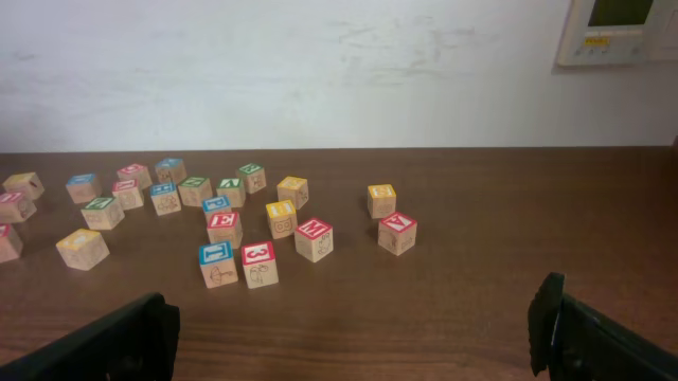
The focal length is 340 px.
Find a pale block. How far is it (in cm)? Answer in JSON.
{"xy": [396, 225], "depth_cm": 36.5}
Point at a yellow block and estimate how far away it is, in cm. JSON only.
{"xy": [281, 207], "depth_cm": 40.2}
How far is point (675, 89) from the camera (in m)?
0.562
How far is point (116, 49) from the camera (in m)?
0.553
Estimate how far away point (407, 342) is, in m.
0.278
